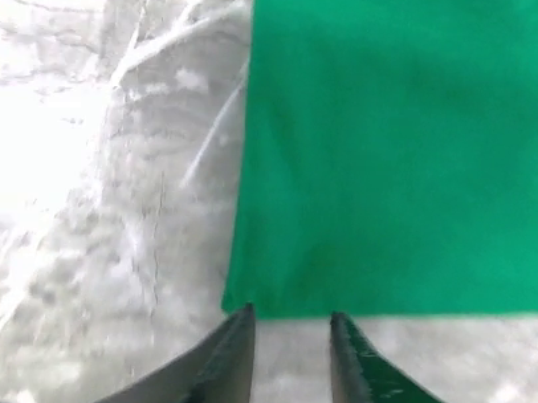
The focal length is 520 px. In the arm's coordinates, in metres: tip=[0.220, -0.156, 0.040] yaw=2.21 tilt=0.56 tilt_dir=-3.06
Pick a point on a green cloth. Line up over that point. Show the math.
Green cloth: pixel (492, 122)
Going straight down, the gripper lands at: (267, 277)
Gap right in the picture ≈ 0.075 m
Gap up in the picture ≈ 0.050 m
Picture right, in the arm's axes = (cos(yaw), sin(yaw)) = (cos(2.21), sin(2.21)) = (-0.597, 0.803)
Picture up, in the arm's axes = (-sin(yaw), cos(yaw)) = (-0.803, -0.597)
Move = gap right × picture right + gap up × picture up = 0.075 × (-0.597, 0.803) + 0.050 × (-0.803, -0.597) = (-0.085, 0.030) m
Target = tip + move = (0.220, -0.156) + (-0.085, 0.030) = (0.135, -0.126) m
Length of the move = √((-0.085)² + 0.030²) = 0.090 m
Lined up already (within 0.02 m)? 0.090 ≥ 0.02, so no
